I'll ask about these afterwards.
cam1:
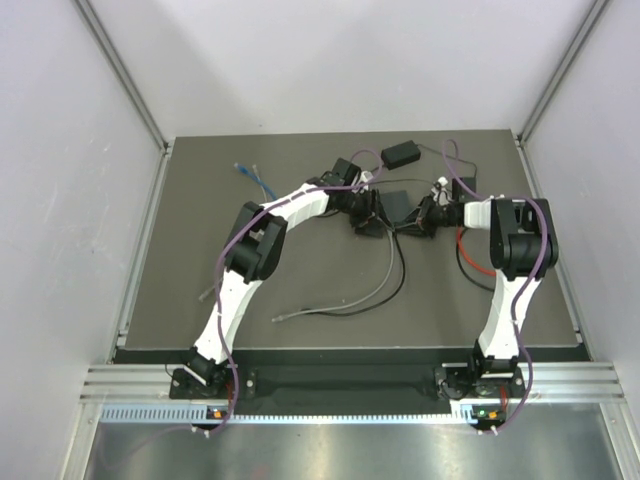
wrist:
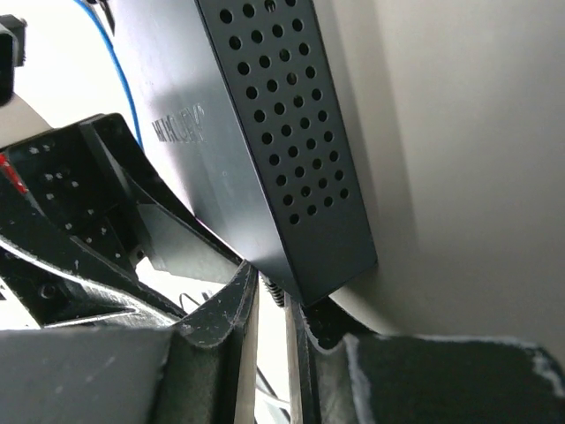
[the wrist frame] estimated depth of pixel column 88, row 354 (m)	0.032
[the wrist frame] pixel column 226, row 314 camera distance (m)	0.084
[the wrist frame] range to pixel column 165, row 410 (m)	0.029
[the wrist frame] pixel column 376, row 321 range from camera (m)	0.119
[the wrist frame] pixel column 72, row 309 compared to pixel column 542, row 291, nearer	pixel column 542, row 291
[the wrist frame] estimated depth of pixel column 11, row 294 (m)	0.148
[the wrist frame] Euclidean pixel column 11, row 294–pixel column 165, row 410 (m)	0.162
